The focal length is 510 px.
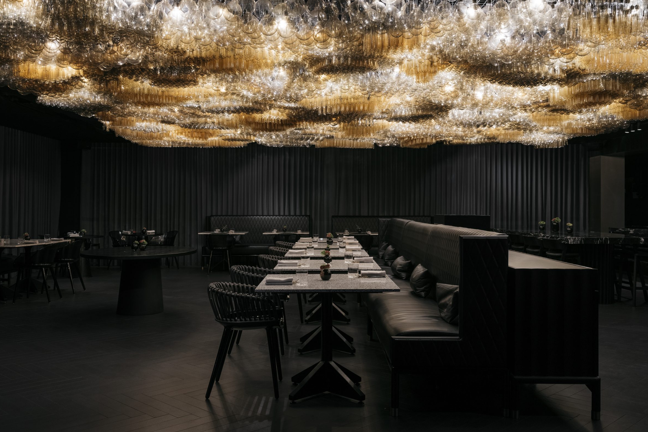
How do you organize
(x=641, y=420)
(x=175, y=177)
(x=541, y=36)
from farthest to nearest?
1. (x=175, y=177)
2. (x=541, y=36)
3. (x=641, y=420)

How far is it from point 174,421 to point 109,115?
19.4ft

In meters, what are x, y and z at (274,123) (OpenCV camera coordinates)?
(-0.79, -1.46, 8.07)

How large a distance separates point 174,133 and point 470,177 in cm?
843

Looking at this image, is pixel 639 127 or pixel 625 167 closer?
pixel 639 127

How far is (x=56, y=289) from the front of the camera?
30.3ft

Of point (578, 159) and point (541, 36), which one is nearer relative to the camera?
point (541, 36)

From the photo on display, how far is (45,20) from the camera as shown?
354cm

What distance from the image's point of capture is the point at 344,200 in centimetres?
1439

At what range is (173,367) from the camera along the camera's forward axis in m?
4.68

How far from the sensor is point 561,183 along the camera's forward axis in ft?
47.4

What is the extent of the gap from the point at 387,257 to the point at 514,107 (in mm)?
3234

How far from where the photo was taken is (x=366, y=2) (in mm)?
3603

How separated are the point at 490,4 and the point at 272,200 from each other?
427 inches

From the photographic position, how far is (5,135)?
11.4m

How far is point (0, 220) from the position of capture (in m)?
11.3

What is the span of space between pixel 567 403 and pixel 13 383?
14.6 feet

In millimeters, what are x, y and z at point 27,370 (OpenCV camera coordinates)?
(-2681, 1395, 4588)

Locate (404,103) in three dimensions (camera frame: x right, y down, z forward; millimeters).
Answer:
(1104, -1533, 6929)

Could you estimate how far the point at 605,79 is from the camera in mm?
5448

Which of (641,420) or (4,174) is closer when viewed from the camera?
(641,420)

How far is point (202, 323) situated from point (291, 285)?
123 inches

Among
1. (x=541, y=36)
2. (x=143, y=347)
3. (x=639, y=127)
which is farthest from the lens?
(x=639, y=127)
